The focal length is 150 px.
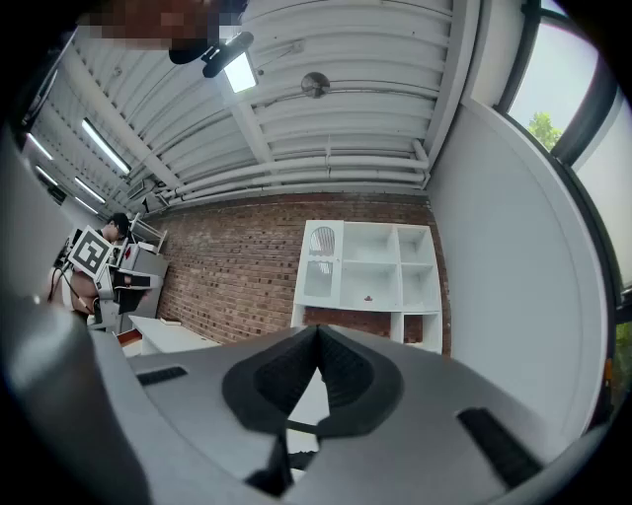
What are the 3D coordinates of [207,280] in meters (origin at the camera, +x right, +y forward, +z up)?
(-1.316, 1.518, -0.340)

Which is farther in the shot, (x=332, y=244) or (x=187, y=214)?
(x=187, y=214)

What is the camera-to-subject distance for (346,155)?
1.607m

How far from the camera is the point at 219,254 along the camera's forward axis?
1.631 meters

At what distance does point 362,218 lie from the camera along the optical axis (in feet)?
5.015

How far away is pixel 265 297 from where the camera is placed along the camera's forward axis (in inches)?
52.83

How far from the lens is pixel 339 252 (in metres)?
1.051

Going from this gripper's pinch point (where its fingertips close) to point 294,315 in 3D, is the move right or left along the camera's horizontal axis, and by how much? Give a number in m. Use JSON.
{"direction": "left", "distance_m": 0.154}

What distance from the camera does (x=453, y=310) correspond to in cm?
99.6

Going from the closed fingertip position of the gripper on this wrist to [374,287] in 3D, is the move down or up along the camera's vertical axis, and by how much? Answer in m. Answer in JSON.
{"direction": "down", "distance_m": 0.238}

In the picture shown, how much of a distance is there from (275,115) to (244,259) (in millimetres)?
1618

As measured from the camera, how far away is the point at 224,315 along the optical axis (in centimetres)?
132.4

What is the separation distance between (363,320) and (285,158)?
2.036 meters

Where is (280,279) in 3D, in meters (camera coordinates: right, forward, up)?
(-0.362, 1.390, -0.265)

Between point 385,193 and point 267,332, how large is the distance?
1.952 m

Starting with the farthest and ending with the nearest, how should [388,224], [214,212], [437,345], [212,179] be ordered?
[214,212] → [212,179] → [388,224] → [437,345]

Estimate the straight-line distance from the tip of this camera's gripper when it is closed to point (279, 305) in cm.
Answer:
130.8

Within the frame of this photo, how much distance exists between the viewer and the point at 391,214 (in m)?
1.501

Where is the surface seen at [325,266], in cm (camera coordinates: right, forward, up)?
(4.6, 103.2, -10.3)

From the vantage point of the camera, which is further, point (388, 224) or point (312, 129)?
point (312, 129)

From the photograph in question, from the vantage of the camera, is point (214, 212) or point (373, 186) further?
point (214, 212)

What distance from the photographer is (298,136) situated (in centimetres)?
145.4

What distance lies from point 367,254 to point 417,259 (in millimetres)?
456

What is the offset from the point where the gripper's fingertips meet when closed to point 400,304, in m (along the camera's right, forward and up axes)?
(0.538, 0.767, -0.288)

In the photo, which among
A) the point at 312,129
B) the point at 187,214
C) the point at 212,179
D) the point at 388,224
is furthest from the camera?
the point at 187,214

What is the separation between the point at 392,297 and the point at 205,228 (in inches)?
96.73

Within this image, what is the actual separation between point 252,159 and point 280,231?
115.7 centimetres
